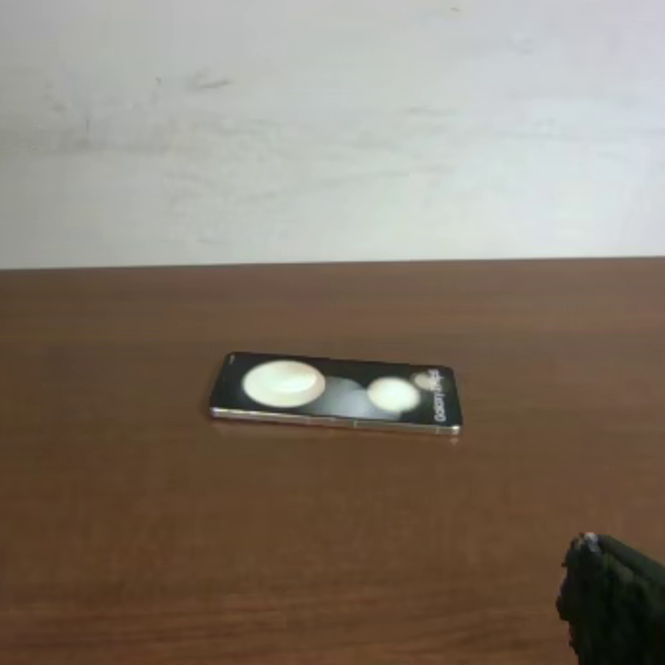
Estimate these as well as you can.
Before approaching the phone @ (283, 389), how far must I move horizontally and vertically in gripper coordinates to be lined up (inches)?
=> 0.1 inches to the left, 5.9 inches down
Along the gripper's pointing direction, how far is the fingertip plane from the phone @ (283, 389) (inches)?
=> Roughly 12.2 inches
